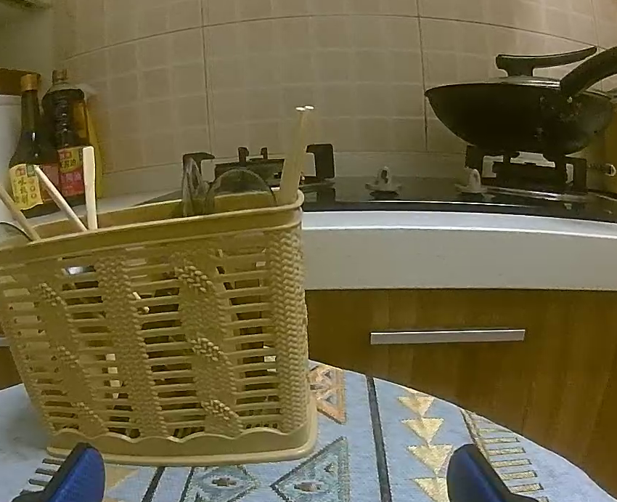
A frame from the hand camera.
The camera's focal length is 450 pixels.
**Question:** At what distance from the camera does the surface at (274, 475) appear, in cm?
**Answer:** 22.7 centimetres, roughly.

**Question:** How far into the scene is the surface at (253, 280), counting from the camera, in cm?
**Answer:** It's roughly 21.2 centimetres from the lens.

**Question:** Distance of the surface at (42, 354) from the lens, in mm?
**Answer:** That's 223 millimetres.

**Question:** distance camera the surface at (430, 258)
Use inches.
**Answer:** Roughly 13.7 inches from the viewpoint.

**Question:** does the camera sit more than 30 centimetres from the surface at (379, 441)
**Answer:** No

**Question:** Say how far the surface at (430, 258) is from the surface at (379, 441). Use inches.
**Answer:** 6.1 inches or so.

